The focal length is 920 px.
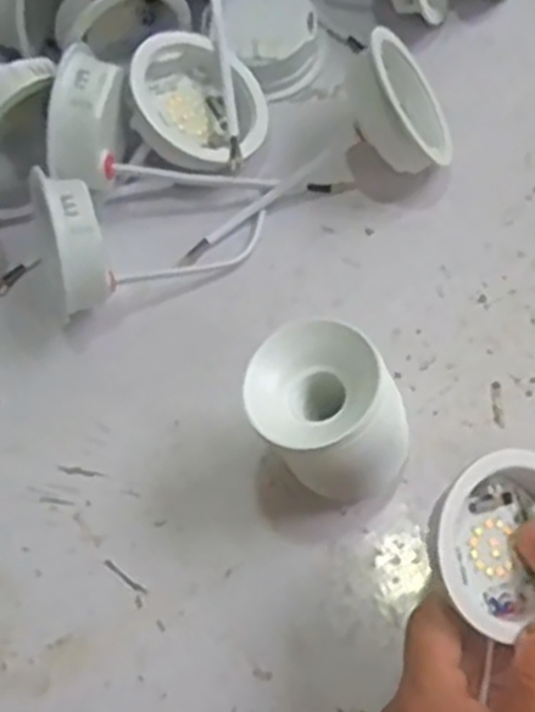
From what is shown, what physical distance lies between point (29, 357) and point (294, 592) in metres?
0.18

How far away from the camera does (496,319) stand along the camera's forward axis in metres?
0.46

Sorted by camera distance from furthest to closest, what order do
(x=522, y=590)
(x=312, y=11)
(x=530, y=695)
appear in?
(x=312, y=11) > (x=522, y=590) > (x=530, y=695)

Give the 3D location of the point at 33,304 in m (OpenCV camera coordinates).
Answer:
(-0.120, -0.024, 0.498)

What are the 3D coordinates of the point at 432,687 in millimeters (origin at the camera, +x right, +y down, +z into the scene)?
(57, 116, 305)

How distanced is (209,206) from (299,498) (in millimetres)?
168

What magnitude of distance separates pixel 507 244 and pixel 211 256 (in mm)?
153

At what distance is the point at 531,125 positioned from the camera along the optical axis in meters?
0.50

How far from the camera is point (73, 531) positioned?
1.455ft

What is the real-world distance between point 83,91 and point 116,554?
218mm

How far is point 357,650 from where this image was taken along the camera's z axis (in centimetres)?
40.2

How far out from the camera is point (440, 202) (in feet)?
1.61

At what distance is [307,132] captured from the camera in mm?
521

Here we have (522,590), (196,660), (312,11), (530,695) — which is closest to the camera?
(530,695)

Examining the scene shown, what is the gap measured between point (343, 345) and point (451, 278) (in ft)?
0.41

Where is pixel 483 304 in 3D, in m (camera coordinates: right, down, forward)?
(0.110, -0.026, 0.466)

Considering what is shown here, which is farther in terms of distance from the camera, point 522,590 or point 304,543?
point 304,543

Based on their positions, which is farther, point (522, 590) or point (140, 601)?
point (140, 601)

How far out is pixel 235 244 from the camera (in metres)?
0.49

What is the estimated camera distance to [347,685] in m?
0.40

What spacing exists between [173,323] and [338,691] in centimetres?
20.2

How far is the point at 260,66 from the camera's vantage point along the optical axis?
519 mm

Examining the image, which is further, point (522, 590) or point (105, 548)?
point (105, 548)
